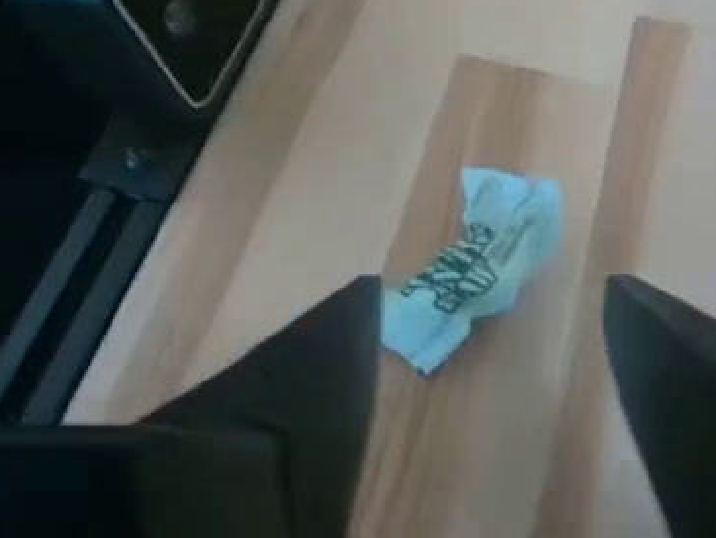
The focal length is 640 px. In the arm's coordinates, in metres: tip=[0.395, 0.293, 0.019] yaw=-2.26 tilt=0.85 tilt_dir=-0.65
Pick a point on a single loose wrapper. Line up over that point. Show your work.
Single loose wrapper: at (472, 272)
Spot straight below the gripper: (489, 344)
Error right in the picture ≈ -0.004 m
Error up in the picture ≈ 0.011 m
Picture right, in the arm's axes = (cos(yaw), sin(yaw)) = (cos(-2.26), sin(-2.26)) = (-0.636, -0.772)
Picture up, in the arm's axes = (-sin(yaw), cos(yaw)) = (0.772, -0.636)
Move = error right × picture right + error up × picture up = -0.004 × (-0.636, -0.772) + 0.011 × (0.772, -0.636) = (0.011, -0.004) m
Goal = tip + move = (0.395, 0.293) + (0.011, -0.004) = (0.406, 0.289) m
Distance to move = √(0.011² + (-0.004)²) = 0.012 m
Lined up before moving (within 0.02 m)? 0.012 < 0.02, so yes
